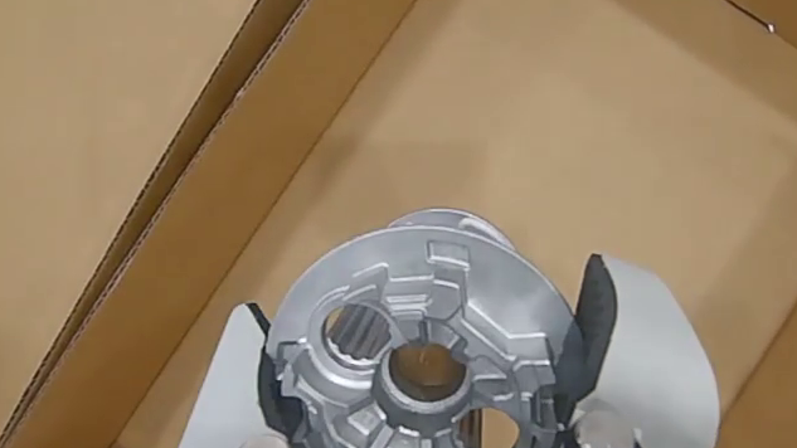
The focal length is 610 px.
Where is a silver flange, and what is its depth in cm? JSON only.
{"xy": [422, 326], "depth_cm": 11.1}
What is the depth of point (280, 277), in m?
0.254
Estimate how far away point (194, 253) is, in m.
0.219
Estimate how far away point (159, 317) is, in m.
0.225
